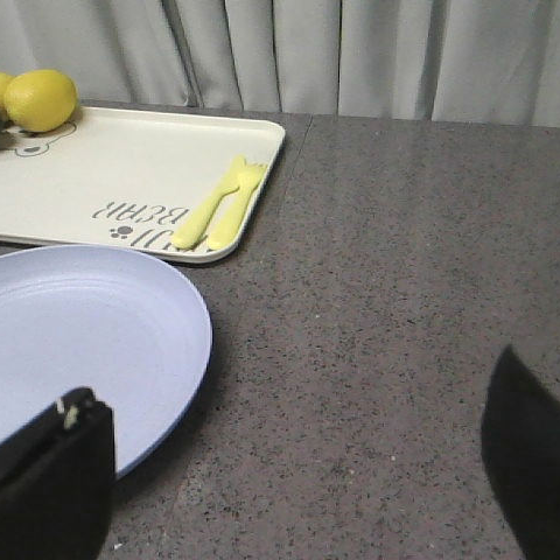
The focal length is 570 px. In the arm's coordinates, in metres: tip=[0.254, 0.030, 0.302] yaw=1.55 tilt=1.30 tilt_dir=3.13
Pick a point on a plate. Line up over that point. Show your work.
Plate: at (22, 327)
Going straight down, the gripper lands: below the image
Gap right in the image ~ -0.198 m
Gap up in the image ~ 0.232 m
Image right, in the arm's axes = (cos(yaw), sin(yaw)) = (cos(1.55), sin(1.55)) = (0.021, 1.000)
Image up, in the arm's axes = (-sin(yaw), cos(yaw)) = (-1.000, 0.021)
Move = gap right * image right + gap up * image up = -0.198 * (0.021, 1.000) + 0.232 * (-1.000, 0.021) = (-0.236, -0.193) m
Goal = tip + move = (0.254, 0.030) + (-0.236, -0.193) = (0.018, -0.163) m
Distance to move = sqrt((-0.236)**2 + (-0.193)**2) = 0.305 m
Lined up before moving (within 0.02 m)? 0.305 >= 0.02, so no
